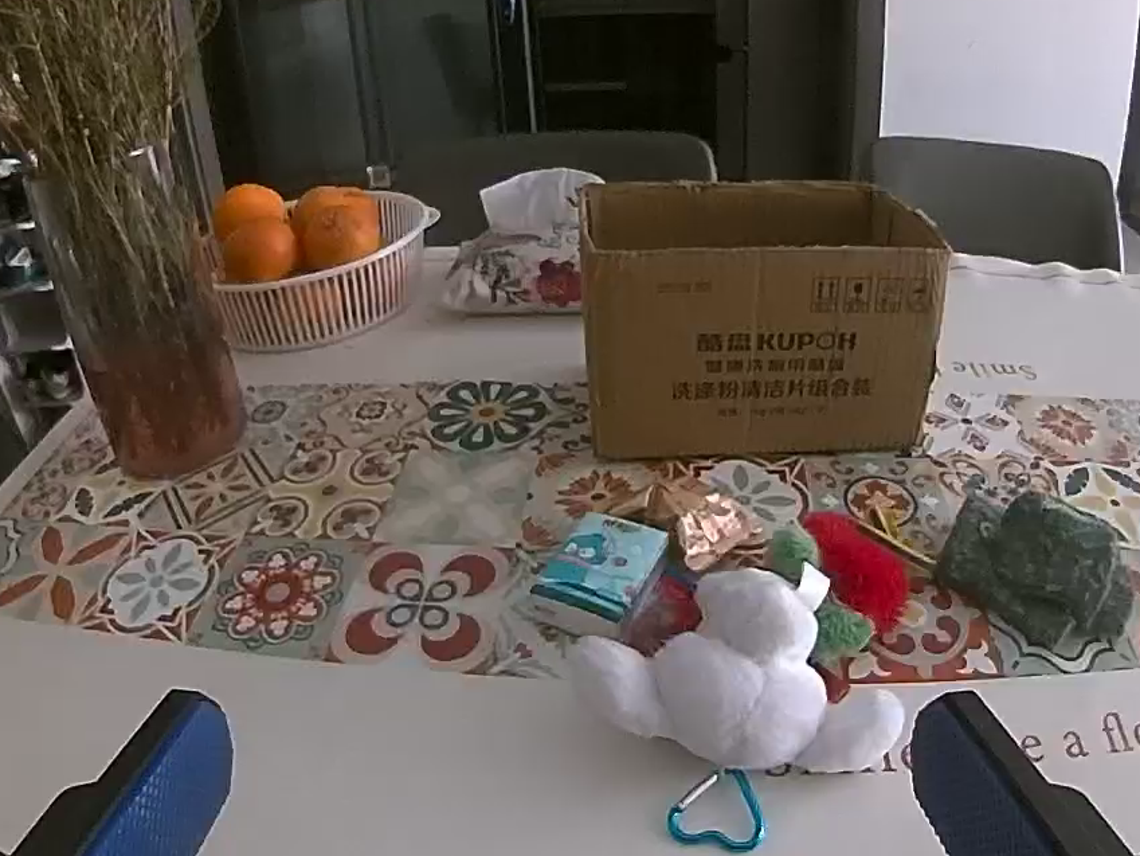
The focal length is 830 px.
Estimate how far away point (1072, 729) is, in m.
0.36
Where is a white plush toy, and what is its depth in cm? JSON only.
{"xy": [732, 687], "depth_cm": 33.8}
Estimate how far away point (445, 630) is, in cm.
45.0
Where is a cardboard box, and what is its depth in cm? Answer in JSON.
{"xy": [755, 317], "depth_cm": 49.5}
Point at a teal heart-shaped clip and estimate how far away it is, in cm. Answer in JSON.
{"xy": [740, 844], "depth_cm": 33.1}
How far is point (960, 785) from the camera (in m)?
0.10
